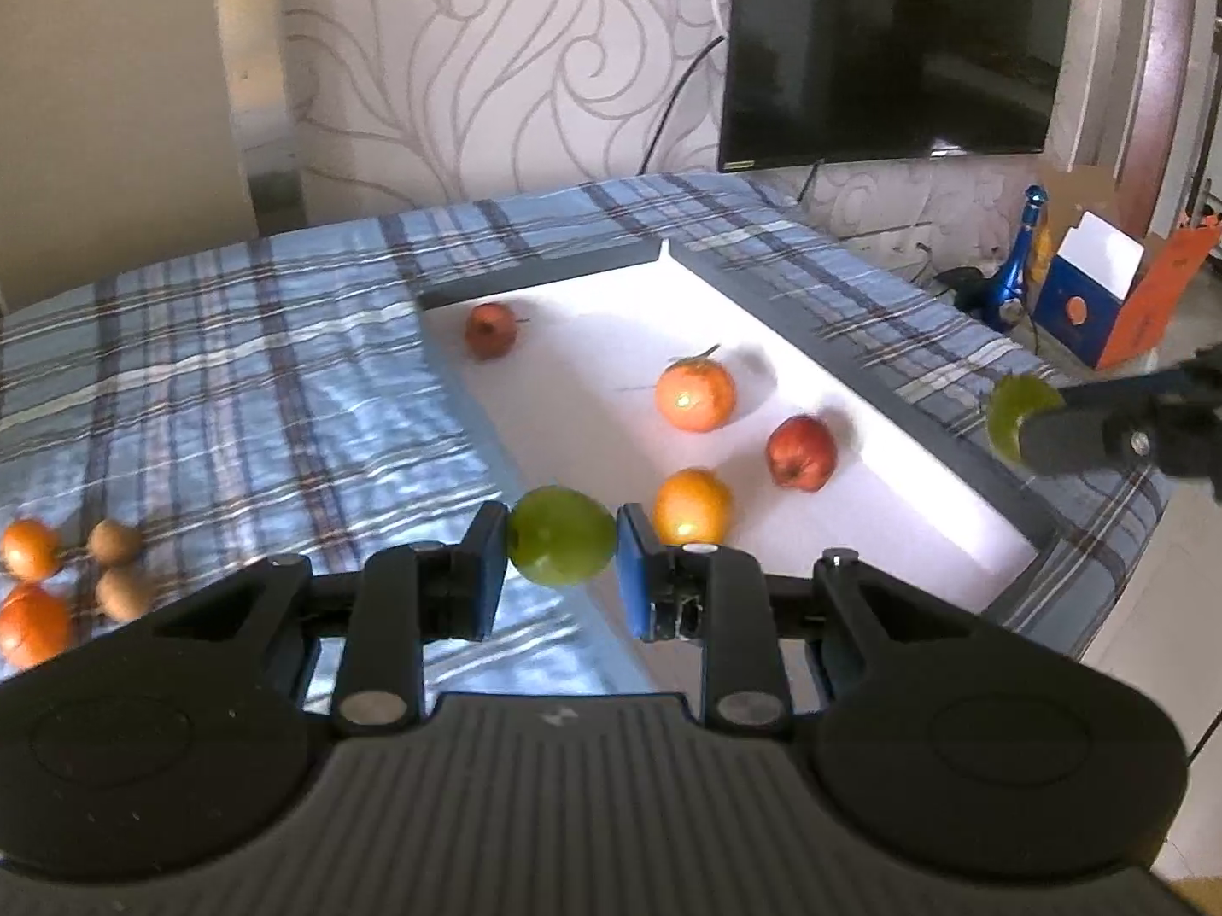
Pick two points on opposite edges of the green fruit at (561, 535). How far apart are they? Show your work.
Real span: about 2.3 cm
Edge pixels: (561, 487), (561, 586)
Apparent span = 586 - 487 = 99 px
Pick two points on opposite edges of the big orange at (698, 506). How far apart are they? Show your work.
Real span: about 3.0 cm
Edge pixels: (654, 506), (732, 506)
Apparent span = 732 - 654 = 78 px
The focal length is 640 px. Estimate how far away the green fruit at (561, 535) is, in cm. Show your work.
Distance from the camera = focal length * real span / apparent span = 640 * 2.3 / 99 = 14.9 cm
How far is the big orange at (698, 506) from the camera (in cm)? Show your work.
Distance from the camera = focal length * real span / apparent span = 640 * 3.0 / 78 = 24.6 cm
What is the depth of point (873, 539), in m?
0.250
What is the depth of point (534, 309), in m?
0.391
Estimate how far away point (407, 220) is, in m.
0.502
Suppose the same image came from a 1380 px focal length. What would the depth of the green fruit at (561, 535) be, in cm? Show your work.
Distance from the camera = focal length * real span / apparent span = 1380 * 2.3 / 99 = 32.1 cm
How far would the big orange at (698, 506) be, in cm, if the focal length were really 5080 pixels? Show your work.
Distance from the camera = focal length * real span / apparent span = 5080 * 3.0 / 78 = 195.4 cm
